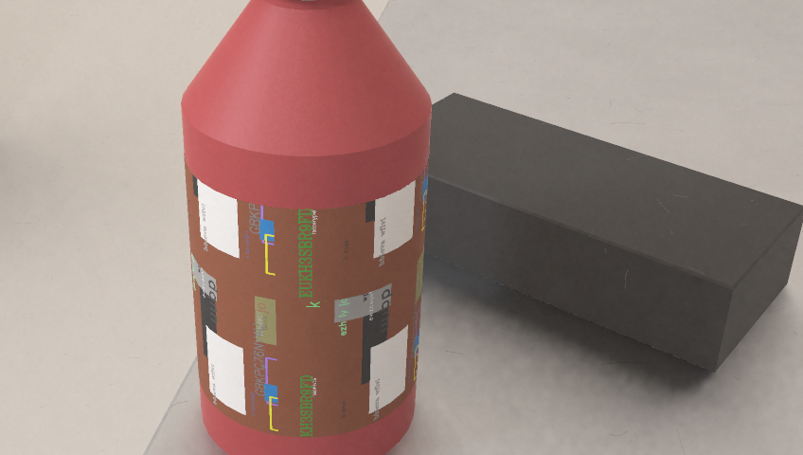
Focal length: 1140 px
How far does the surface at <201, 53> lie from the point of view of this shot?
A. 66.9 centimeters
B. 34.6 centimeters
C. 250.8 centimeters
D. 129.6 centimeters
C
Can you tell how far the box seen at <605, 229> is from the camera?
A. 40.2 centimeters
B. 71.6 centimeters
A
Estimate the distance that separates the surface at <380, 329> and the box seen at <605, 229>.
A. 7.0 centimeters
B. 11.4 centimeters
B
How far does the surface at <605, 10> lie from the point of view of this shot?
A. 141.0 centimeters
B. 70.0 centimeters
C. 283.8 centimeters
B
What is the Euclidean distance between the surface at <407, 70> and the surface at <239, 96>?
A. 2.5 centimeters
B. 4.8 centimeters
B
